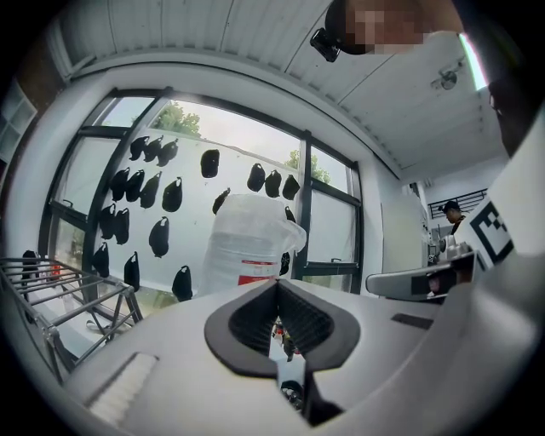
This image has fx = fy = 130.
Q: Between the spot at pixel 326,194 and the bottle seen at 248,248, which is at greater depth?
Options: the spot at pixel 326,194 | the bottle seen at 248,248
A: the spot at pixel 326,194
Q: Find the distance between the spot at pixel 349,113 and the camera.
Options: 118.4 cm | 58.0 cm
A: 118.4 cm
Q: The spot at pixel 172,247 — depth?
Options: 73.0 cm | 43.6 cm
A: 73.0 cm
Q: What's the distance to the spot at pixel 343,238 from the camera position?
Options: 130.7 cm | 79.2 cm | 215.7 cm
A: 130.7 cm
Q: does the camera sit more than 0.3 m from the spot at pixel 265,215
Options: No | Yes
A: Yes
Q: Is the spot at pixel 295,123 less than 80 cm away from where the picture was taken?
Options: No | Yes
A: No
